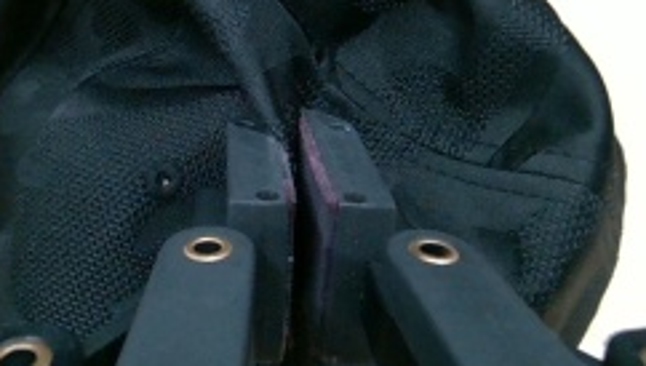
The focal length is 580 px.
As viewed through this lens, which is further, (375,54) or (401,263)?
(375,54)

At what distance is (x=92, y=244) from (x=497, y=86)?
0.271ft

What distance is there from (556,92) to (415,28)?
0.033 metres

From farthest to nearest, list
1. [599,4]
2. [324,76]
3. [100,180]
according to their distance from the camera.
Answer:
[599,4]
[324,76]
[100,180]

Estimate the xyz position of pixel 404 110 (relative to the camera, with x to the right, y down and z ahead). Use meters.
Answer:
(0.016, -0.015, 0.123)

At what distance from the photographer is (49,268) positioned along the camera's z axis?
9.1 cm

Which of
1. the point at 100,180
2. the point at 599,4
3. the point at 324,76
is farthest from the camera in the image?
the point at 599,4

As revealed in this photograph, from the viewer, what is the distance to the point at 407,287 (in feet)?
0.228

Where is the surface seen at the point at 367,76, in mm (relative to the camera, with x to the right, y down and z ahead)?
(9, -24, 128)

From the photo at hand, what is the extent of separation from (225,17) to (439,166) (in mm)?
49

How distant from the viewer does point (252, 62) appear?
0.101 meters

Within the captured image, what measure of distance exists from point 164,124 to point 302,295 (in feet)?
0.129

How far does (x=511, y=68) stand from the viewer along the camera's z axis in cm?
11.9

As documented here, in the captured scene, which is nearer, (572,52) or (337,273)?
(337,273)

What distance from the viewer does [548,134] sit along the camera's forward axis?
0.113 meters

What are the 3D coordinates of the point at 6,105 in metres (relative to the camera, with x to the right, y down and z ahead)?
(-0.072, -0.017, 0.123)

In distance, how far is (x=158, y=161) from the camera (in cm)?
9.7

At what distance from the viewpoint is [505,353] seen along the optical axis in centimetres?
6.0

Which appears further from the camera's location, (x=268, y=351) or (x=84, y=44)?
(x=84, y=44)

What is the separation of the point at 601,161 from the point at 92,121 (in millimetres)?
92

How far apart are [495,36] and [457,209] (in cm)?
3.8

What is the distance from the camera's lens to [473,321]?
0.208ft

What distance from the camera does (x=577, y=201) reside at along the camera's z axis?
0.104 metres
